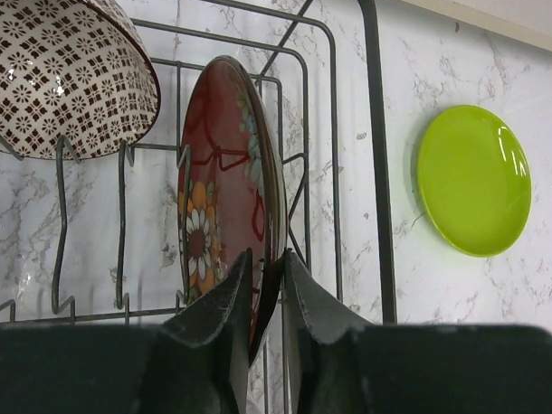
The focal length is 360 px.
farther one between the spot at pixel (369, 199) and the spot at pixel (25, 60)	the spot at pixel (369, 199)
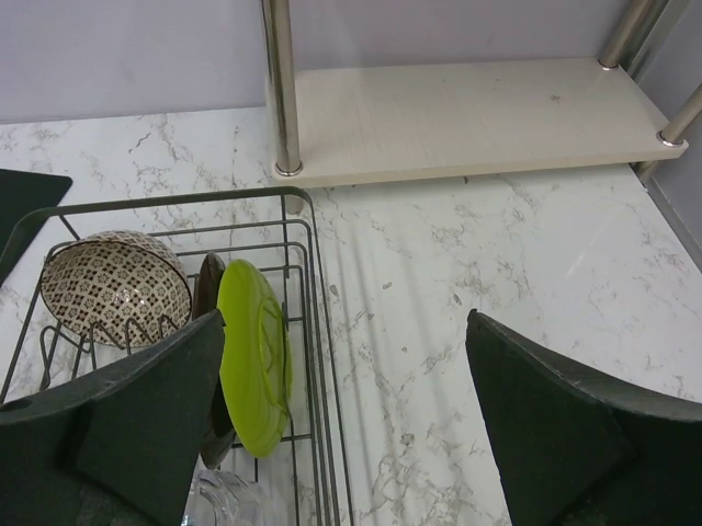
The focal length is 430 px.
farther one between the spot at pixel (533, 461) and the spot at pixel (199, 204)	the spot at pixel (199, 204)
